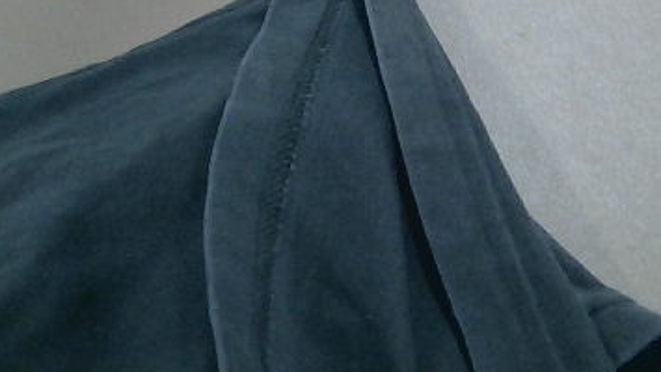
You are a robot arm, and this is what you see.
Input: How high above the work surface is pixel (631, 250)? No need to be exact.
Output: It's 0 centimetres up.
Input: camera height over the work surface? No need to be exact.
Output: The camera is at 23 centimetres.
